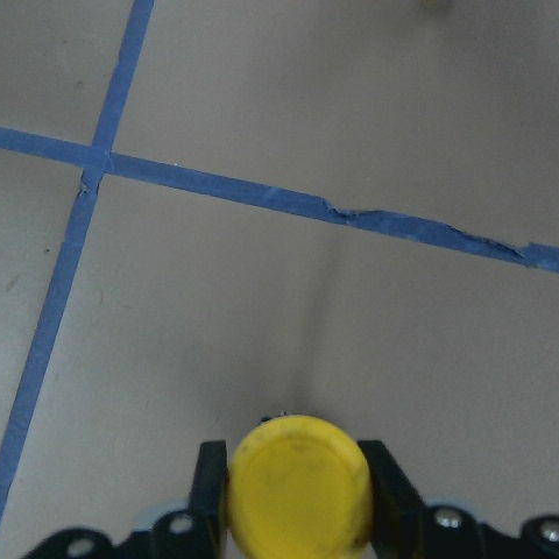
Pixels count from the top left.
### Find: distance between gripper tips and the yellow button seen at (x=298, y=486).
0.6 in

